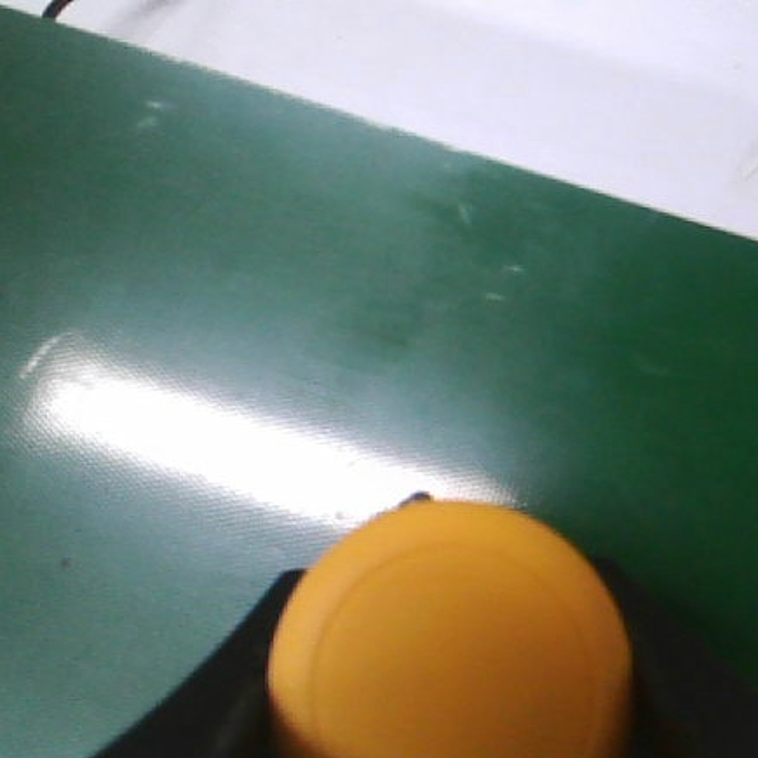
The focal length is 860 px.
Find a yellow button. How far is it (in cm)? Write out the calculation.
Location: (450, 675)
Endpoints: (269, 669), (629, 669)
Apparent size = 629 - 269 = 360 px
Actual size ≈ 3.7 cm
Depth = focal length * actual size / apparent size = 860 * 3.7 / 360 = 8.8 cm
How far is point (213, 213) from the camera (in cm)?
17.6
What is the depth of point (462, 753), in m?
0.082
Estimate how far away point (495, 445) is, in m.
0.166
